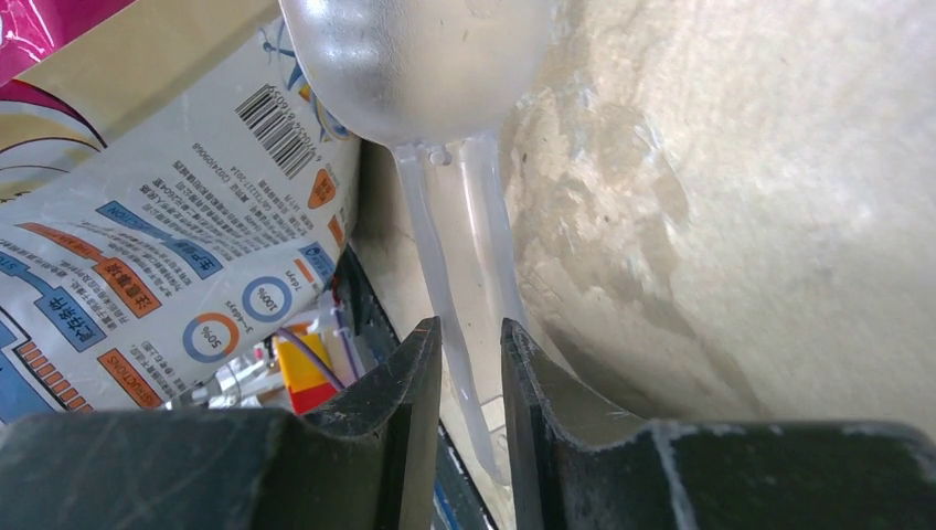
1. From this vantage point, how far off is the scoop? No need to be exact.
102 mm
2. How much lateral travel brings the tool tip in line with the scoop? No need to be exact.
Left: 10 mm
